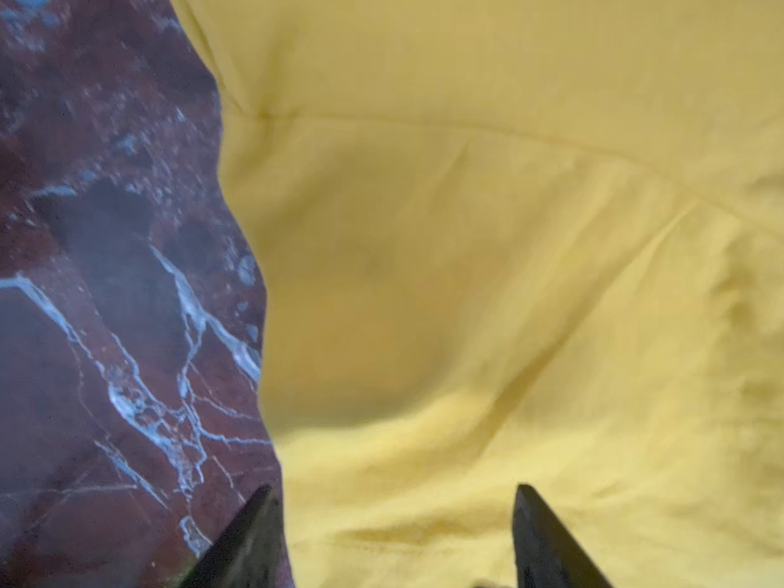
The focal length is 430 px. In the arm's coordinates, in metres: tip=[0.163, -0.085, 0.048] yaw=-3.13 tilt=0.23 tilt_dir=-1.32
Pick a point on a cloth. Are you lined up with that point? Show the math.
Cloth: pixel (612, 163)
Going straight down, the gripper lands at: (394, 425)
Error right in the image ≈ 0.058 m
Error up in the image ≈ 0.070 m
Image right, in the arm's axes = (cos(yaw), sin(yaw)) = (cos(-3.13), sin(-3.13)) = (-1.000, -0.012)
Image up, in the arm's axes = (-sin(yaw), cos(yaw)) = (0.012, -1.000)
Move = error right × image right + error up × image up = 0.058 × (-1.000, -0.012) + 0.070 × (0.012, -1.000) = (-0.057, -0.071) m
Target = tip + move = (0.163, -0.085) + (-0.057, -0.071) = (0.106, -0.156) m
Length of the move = √((-0.057)² + (-0.071)²) = 0.091 m
Lined up (within 0.02 m)? 0.091 ≥ 0.02, so no
